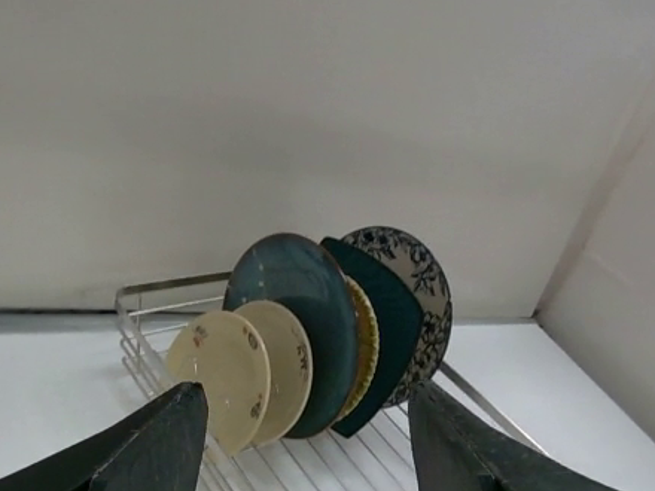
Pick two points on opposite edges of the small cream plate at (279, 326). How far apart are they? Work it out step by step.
True size ≈ 13.6 cm
Edges: (269, 300), (286, 432)
Apparent size = √((286 − 269)² + (432 − 300)²) = 133 px
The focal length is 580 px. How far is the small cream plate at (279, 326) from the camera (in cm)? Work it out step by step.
Depth = focal length × true size ÷ apparent size = 580 × 13.6 ÷ 133 = 59.3 cm
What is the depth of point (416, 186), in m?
0.83
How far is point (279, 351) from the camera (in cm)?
59.2
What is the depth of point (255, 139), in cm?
68.6
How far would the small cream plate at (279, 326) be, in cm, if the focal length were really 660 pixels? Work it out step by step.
Depth = focal length × true size ÷ apparent size = 660 × 13.6 ÷ 133 = 67.5 cm
